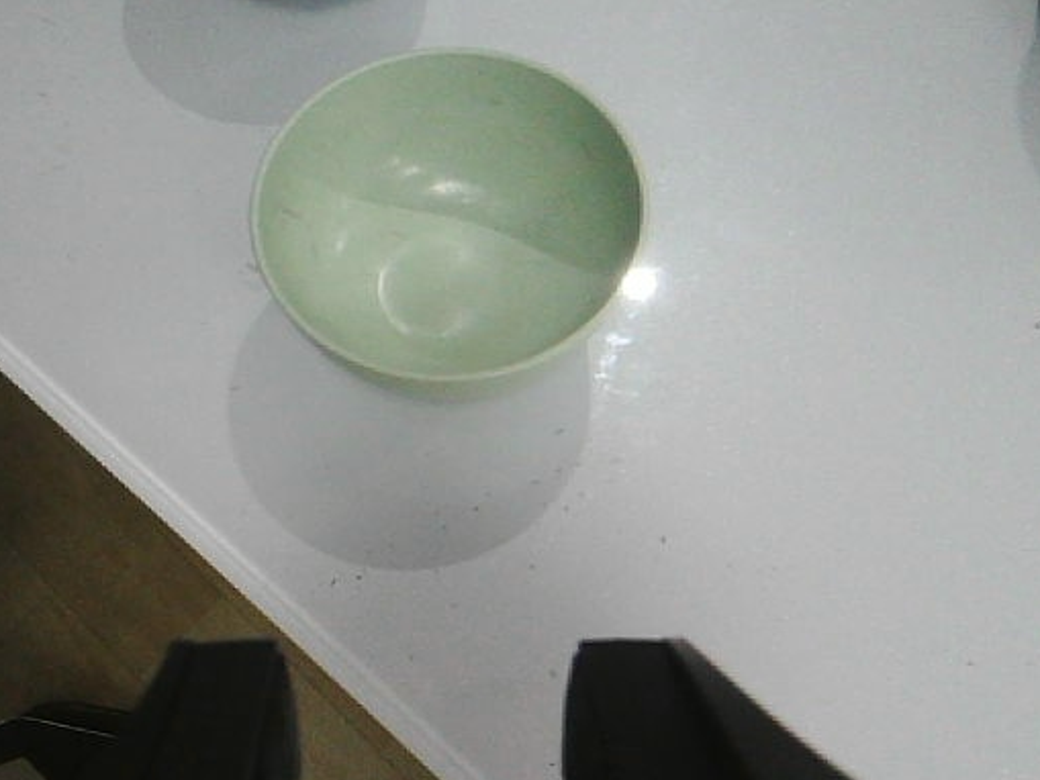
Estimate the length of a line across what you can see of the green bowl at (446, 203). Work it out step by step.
True size ≈ 12.7 cm
Edge pixels: (252, 216), (640, 216)
Size in the image = 640 − 252 = 388 px
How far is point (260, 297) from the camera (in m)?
0.40
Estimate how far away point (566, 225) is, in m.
0.37
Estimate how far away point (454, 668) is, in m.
0.34
